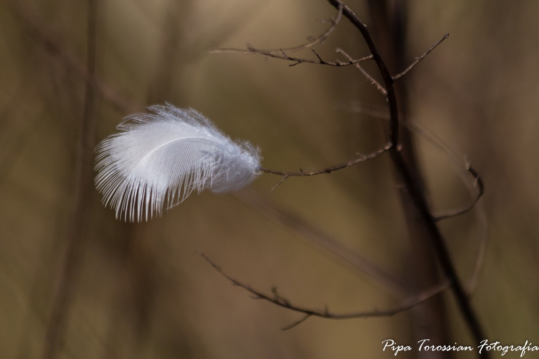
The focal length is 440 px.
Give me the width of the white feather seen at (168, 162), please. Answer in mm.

I'd estimate 22 mm.

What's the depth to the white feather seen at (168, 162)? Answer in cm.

I'd say 9 cm.

